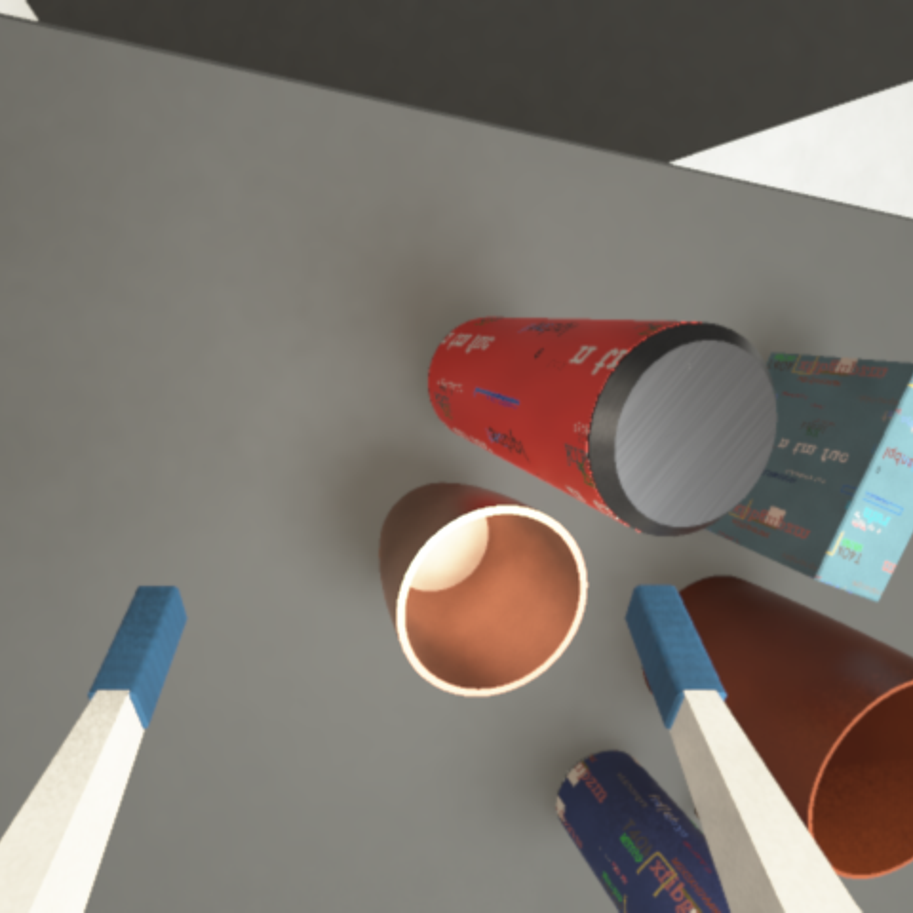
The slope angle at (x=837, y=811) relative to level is 89°.
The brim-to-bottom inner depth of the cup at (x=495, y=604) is 2.6 in.
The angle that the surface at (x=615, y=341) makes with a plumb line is 0°.
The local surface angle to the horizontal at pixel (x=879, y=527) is 0°.
